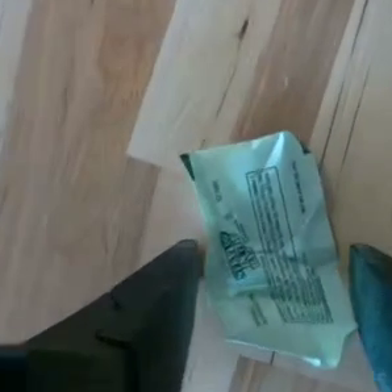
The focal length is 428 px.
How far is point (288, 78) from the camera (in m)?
0.110
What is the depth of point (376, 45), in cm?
11.0
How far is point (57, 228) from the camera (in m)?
0.110
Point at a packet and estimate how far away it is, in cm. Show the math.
Pixel: (275, 263)
Edge pixels: (242, 142), (292, 358)
Apparent size = sqrt((292 - 242)^2 + (358 - 142)^2) = 222 px
Real size: about 5.7 cm
Distance from the camera = focal length * real size / apparent size = 428 * 5.7 / 222 = 11.0 cm
